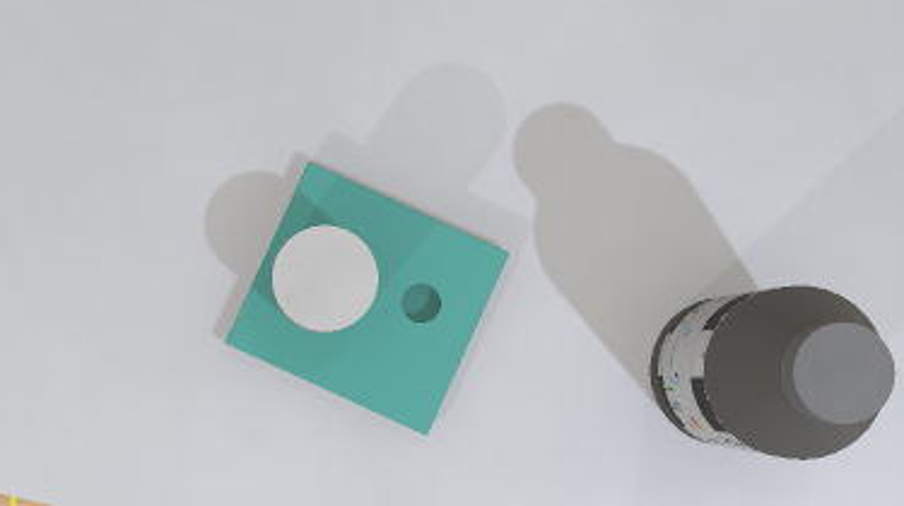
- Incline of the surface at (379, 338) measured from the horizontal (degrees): 0
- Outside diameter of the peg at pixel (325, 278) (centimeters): 3.7
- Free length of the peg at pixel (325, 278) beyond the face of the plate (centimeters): 3.2
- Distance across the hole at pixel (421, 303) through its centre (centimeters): 1.5
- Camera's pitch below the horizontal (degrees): 83
